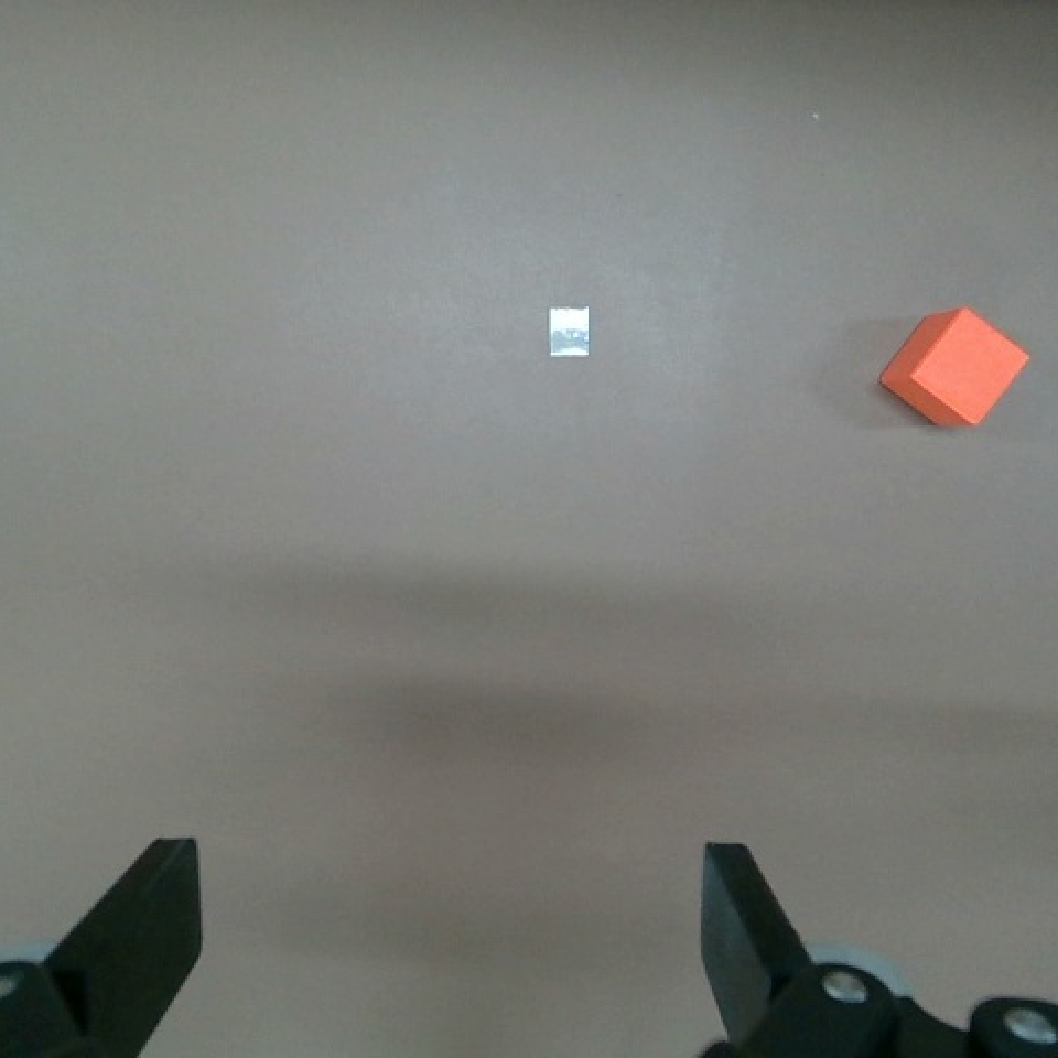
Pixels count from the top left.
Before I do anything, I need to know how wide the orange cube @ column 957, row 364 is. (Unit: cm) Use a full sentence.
In reality, the orange cube @ column 957, row 364 is 6.1 cm wide.
